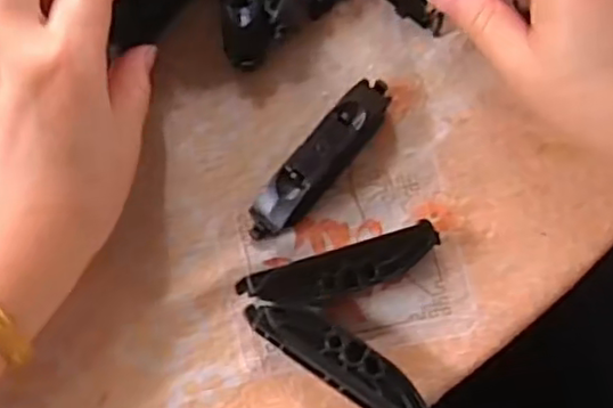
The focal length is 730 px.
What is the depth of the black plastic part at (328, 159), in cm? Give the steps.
Opposite edges: (386, 85), (252, 237)
True size: about 8.4 cm
Apparent size = sqrt((386 - 252)^2 + (237 - 85)^2) = 203 px
Depth = focal length * true size / apparent size = 730 * 8.4 / 203 = 30.2 cm
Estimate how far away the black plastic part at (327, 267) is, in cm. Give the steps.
Opposite edges: (242, 296), (440, 236)
True size: about 8.2 cm
Apparent size = sqrt((440 - 242)^2 + (296 - 236)^2) = 207 px
Depth = focal length * true size / apparent size = 730 * 8.2 / 207 = 28.9 cm
